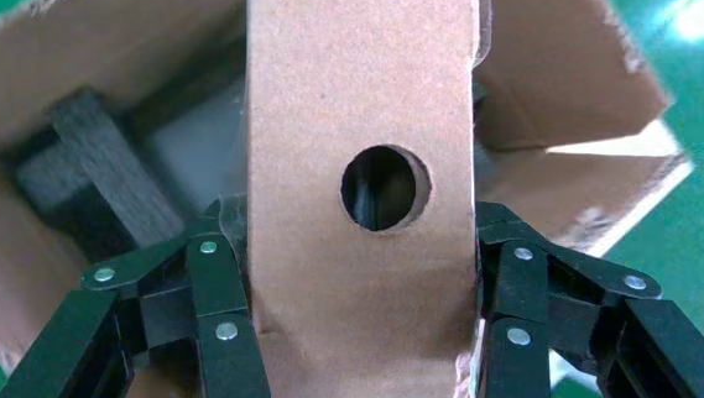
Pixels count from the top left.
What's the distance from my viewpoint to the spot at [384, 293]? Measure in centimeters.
11.9 centimeters
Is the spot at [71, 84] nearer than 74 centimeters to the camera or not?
Yes
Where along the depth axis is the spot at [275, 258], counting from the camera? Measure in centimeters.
11.4 centimeters
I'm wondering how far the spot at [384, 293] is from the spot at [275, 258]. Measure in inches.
1.0 inches
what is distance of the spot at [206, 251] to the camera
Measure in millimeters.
117 millimeters
